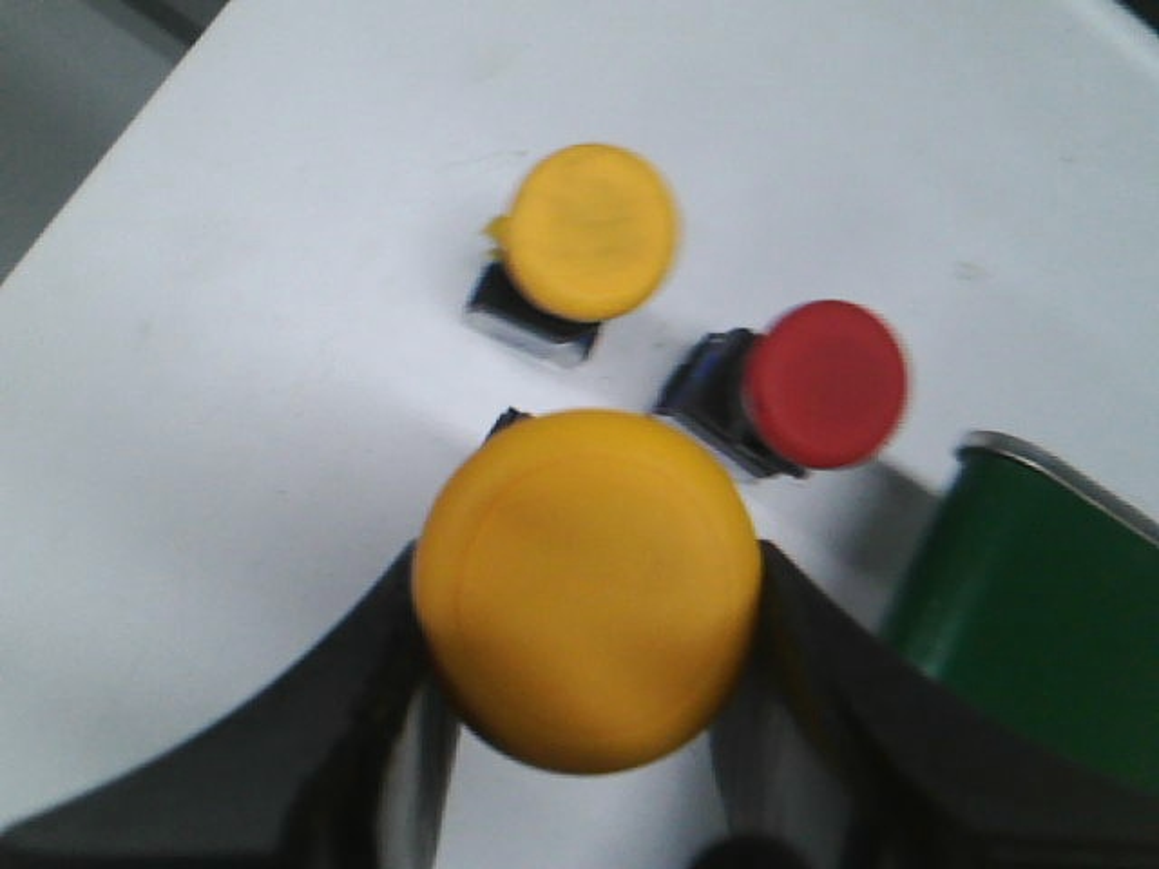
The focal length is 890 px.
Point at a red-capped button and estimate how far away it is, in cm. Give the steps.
Position in the image: (823, 388)
Endpoints: (768, 444), (886, 326)
Size in pixels = √((886 - 768)² + (444 - 326)²) = 167 px
Real size ≈ 3.8 cm
Distance from the camera = focal length × real size / size in pixels = 890 × 3.8 / 167 = 20.3 cm
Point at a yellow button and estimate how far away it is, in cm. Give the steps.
Position in the image: (589, 556)
Endpoints: (528, 420), (655, 757)
Size in pixels = √((655 - 528)² + (757 - 420)²) = 360 px
Real size ≈ 4.1 cm
Distance from the camera = focal length × real size / size in pixels = 890 × 4.1 / 360 = 10.1 cm
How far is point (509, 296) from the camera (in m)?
0.22
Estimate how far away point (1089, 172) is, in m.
0.31
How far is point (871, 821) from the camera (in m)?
0.07
